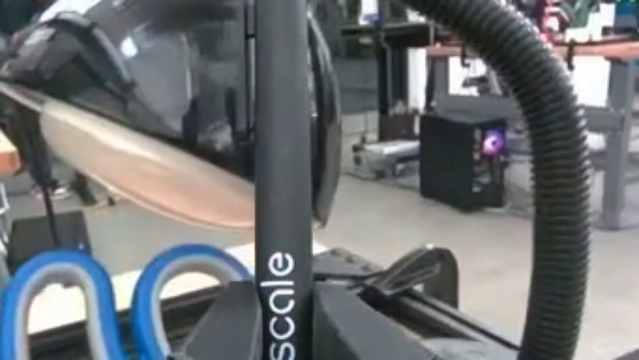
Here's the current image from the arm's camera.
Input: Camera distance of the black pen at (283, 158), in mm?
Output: 106 millimeters
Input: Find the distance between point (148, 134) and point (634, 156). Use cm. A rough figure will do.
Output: 343 centimeters
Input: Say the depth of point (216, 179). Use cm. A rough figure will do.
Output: 19 centimeters
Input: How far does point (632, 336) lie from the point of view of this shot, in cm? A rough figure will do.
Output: 203 centimeters
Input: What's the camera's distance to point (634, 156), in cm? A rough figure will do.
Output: 323 centimeters
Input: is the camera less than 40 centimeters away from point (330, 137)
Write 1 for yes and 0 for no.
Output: 1
